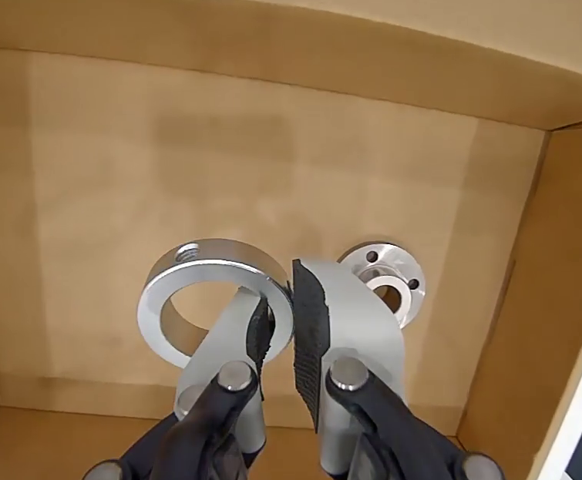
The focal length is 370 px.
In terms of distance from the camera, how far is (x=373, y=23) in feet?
0.43

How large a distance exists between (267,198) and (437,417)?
18.3cm

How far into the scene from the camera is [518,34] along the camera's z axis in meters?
0.13

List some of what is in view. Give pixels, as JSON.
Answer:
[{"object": "metal ring", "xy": [210, 256]}]

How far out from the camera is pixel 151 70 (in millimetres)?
193

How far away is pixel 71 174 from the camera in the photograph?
0.20 m

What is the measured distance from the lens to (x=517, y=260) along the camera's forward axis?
20.5 centimetres

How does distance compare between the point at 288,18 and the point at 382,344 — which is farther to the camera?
the point at 288,18

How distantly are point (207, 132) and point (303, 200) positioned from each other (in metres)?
0.06

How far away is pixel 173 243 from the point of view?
207 mm

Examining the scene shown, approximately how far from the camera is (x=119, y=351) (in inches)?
8.63

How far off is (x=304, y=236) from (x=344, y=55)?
0.09 meters

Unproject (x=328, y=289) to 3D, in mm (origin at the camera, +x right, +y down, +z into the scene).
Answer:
(10, 16, 110)

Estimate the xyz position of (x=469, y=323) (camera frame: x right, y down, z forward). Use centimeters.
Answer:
(11.0, 5.3, 21.9)

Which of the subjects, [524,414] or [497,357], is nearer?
[524,414]

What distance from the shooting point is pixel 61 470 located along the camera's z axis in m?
0.18

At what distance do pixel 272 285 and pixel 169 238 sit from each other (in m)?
0.10

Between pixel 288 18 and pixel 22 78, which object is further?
pixel 22 78
